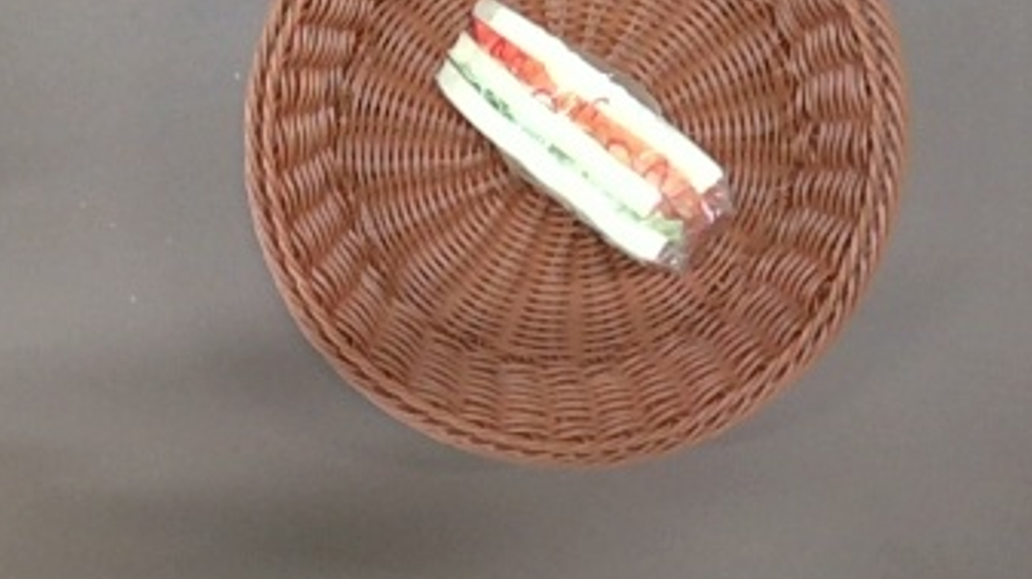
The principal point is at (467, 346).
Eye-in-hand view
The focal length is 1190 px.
<question>xyz of the sandwich relative to the camera, in centimeters, axes x right, y up, z backward.</question>
<answer>(4.7, 8.7, -48.4)</answer>
